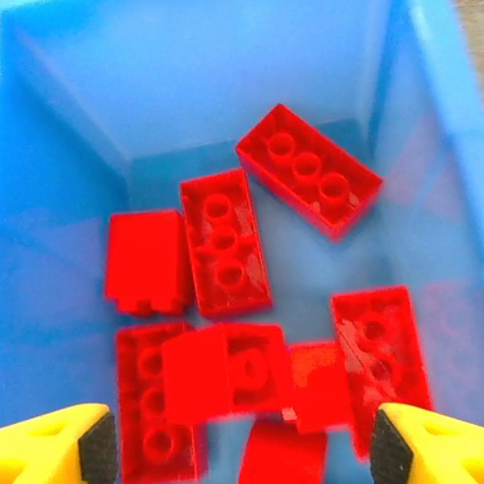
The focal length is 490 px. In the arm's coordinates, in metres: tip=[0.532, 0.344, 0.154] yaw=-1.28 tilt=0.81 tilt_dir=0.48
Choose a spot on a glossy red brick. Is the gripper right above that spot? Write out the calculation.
Glossy red brick: pixel (375, 320)
Where the gripper would land: (293, 418)
Gap right in the image ~ 0.033 m
Gap up in the image ~ 0.038 m
Image right, in the arm's axes = (cos(yaw), sin(yaw)) = (cos(-1.28), sin(-1.28)) = (0.287, -0.958)
Image up, in the arm's axes = (-sin(yaw), cos(yaw)) = (0.958, 0.287)
Move = gap right * image right + gap up * image up = 0.033 * (0.287, -0.958) + 0.038 * (0.958, 0.287) = (0.046, -0.021) m
Target = tip + move = (0.532, 0.344) + (0.046, -0.021) = (0.578, 0.323) m
Length of the move = sqrt(0.046**2 + (-0.021)**2) = 0.051 m
Lined up (within 0.02 m)? 0.051 >= 0.02, so no
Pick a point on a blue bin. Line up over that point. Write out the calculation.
Blue bin: pixel (104, 83)
Where the gripper would land: (293, 418)
Gap right in the image ~ -0.073 m
Gap up in the image ~ 0.133 m
Image right, in the arm's axes = (cos(yaw), sin(yaw)) = (cos(-1.28), sin(-1.28)) = (0.287, -0.958)
Image up, in the arm's axes = (-sin(yaw), cos(yaw)) = (0.958, 0.287)
Move = gap right * image right + gap up * image up = -0.073 * (0.287, -0.958) + 0.133 * (0.958, 0.287) = (0.106, 0.108) m
Target = tip + move = (0.532, 0.344) + (0.106, 0.108) = (0.638, 0.452) m
Length of the move = sqrt(0.106**2 + 0.108**2) = 0.151 m
Lined up before moving (within 0.02 m)? 0.151 >= 0.02, so no
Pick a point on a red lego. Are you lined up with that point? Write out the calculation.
Red lego: pixel (285, 152)
Where the gripper would land: (293, 418)
Gap right in the image ~ -0.002 m
Gap up in the image ~ 0.120 m
Image right, in the arm's axes = (cos(yaw), sin(yaw)) = (cos(-1.28), sin(-1.28)) = (0.287, -0.958)
Image up, in the arm's axes = (-sin(yaw), cos(yaw)) = (0.958, 0.287)
Move = gap right * image right + gap up * image up = -0.002 * (0.287, -0.958) + 0.120 * (0.958, 0.287) = (0.114, 0.036) m
Target = tip + move = (0.532, 0.344) + (0.114, 0.036) = (0.646, 0.380) m
Length of the move = sqrt(0.114**2 + 0.036**2) = 0.120 m
Lined up (within 0.02 m)? 0.120 >= 0.02, so no
